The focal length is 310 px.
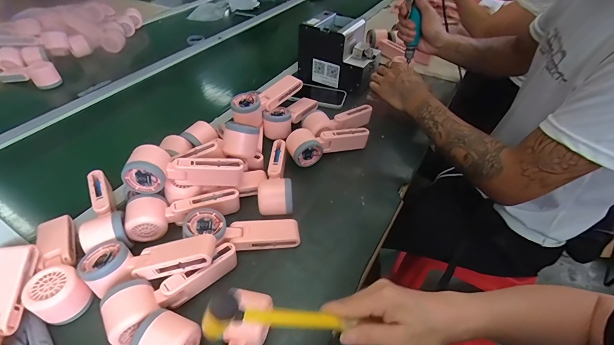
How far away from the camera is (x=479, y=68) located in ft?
2.501

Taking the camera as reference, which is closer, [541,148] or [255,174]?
[541,148]

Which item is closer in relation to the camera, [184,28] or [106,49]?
[106,49]

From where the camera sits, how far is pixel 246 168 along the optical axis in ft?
1.882

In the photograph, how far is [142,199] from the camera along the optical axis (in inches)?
18.81

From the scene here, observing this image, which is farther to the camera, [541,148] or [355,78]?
[355,78]

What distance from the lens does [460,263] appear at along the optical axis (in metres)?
0.728

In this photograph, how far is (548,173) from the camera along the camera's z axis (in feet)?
1.485

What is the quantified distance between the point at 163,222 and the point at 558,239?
2.266ft

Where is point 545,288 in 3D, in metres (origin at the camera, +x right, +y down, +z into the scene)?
(0.273, 0.133, 0.361)

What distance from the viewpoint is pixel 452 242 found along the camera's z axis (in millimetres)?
740

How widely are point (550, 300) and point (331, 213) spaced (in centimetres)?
30.3

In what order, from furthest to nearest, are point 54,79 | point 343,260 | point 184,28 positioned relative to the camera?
point 184,28 → point 54,79 → point 343,260

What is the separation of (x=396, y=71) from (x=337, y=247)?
1.353 feet

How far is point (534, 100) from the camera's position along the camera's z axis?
0.527 metres

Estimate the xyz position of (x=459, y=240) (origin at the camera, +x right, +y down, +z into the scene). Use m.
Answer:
(0.354, 0.158, 0.731)

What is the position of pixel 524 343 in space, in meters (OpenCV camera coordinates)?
(0.228, 0.179, 0.330)

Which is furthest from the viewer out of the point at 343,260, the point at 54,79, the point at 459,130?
the point at 54,79

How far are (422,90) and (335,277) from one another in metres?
0.420

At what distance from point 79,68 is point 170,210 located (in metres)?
0.742

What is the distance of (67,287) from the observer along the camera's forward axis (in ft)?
1.253

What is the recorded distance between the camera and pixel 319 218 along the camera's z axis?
52.5cm

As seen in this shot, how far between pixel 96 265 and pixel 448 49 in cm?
78.0
